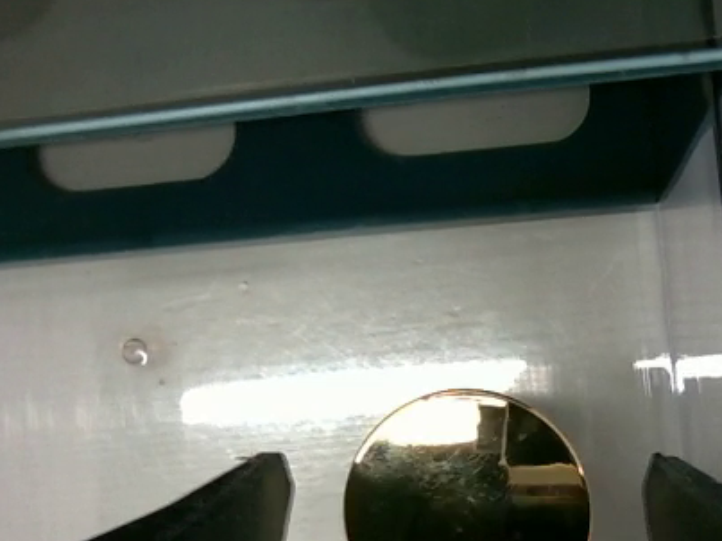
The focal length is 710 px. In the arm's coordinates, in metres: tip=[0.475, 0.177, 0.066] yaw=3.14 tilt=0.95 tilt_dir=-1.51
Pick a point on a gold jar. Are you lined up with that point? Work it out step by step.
Gold jar: at (466, 513)
Spot straight below the gripper: (465, 469)
Gap right in the picture ~ 0.000 m
Gap up in the picture ~ -0.009 m
Picture right, in the arm's axes = (cos(yaw), sin(yaw)) = (cos(3.14), sin(3.14)) = (-1.000, 0.002)
Picture up, in the arm's axes = (-sin(yaw), cos(yaw)) = (-0.002, -1.000)
Move = gap right * picture right + gap up * picture up = 0.000 * (-1.000, 0.002) + (-0.009) * (-0.002, -1.000) = (0.000, 0.009) m
New position = tip + move = (0.475, 0.177) + (0.000, 0.009) = (0.475, 0.186) m
Distance to move = sqrt(0.000**2 + 0.009**2) = 0.009 m
Lined up (within 0.02 m)? 0.009 < 0.02, so yes
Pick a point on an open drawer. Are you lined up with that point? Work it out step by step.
Open drawer: at (76, 393)
Spot straight below the gripper: (465, 469)
Gap right in the picture ~ -0.130 m
Gap up in the picture ~ 0.022 m
Picture right, in the arm's axes = (cos(yaw), sin(yaw)) = (cos(3.14), sin(3.14)) = (-1.000, 0.002)
Picture up, in the arm's axes = (-sin(yaw), cos(yaw)) = (-0.002, -1.000)
Move = gap right * picture right + gap up * picture up = -0.130 * (-1.000, 0.002) + 0.022 * (-0.002, -1.000) = (0.130, -0.022) m
New position = tip + move = (0.475, 0.177) + (0.130, -0.022) = (0.605, 0.155) m
Distance to move = sqrt(0.130**2 + (-0.022)**2) = 0.132 m
Lined up (within 0.02 m)? 0.132 >= 0.02, so no
